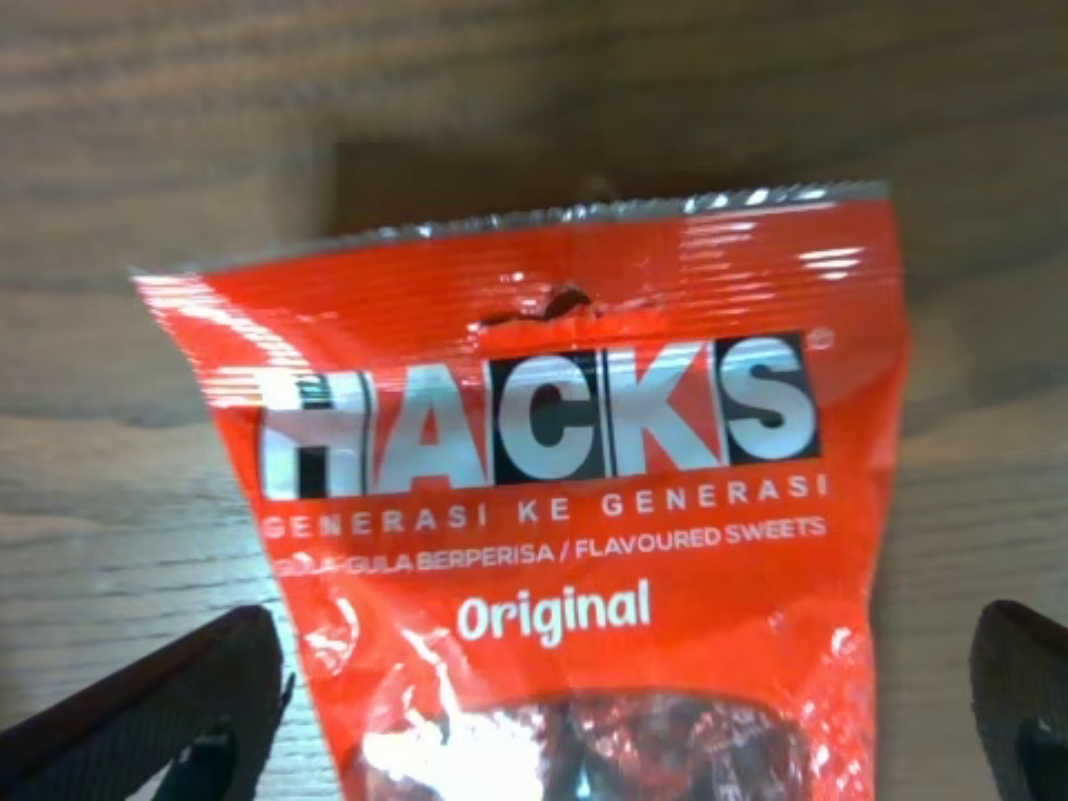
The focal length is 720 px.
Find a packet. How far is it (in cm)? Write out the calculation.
Location: (557, 403)
Edges: (263, 544), (888, 487)
Size in the image = √((888 - 263)² + (544 - 487)²) = 628 px
Physical size ≈ 10.1 cm
Distance = focal length · physical size / size in the image = 720 · 10.1 / 628 = 11.6 cm
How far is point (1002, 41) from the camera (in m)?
0.12
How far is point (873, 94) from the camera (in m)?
0.12
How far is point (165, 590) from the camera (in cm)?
14.8
